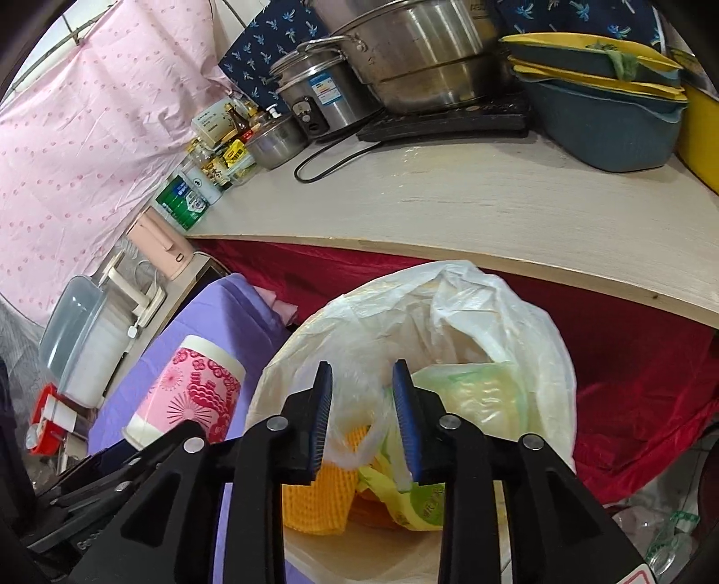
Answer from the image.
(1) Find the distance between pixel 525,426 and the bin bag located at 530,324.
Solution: around 6 cm
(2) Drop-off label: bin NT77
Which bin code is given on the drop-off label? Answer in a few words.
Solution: NT77
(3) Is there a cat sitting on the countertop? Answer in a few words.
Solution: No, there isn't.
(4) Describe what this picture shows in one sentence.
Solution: A black gripper is positioned over a lined bin holding plastic packaging, with a patterned paper cup beside it and a kitchen counter with pots, basins and condiments behind.
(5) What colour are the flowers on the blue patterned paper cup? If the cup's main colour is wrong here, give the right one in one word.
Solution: Pink
